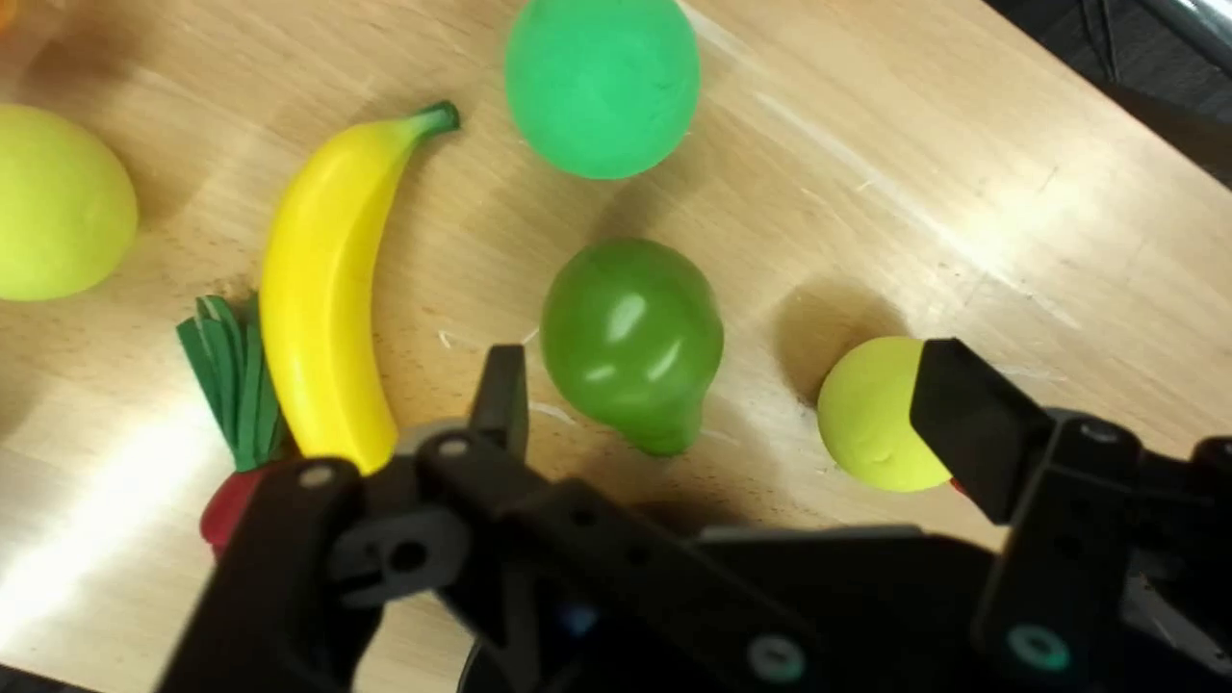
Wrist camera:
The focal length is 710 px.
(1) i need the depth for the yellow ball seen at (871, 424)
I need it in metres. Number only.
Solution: 0.255
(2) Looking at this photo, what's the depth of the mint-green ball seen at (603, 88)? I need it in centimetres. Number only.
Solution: 20.9
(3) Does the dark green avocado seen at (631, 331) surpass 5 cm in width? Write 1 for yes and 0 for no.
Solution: 1
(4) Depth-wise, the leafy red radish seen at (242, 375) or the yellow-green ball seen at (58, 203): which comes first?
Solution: yellow-green ball
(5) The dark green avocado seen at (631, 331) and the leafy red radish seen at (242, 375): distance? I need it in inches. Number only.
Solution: 6.0
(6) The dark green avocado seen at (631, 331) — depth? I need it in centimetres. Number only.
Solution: 22.3
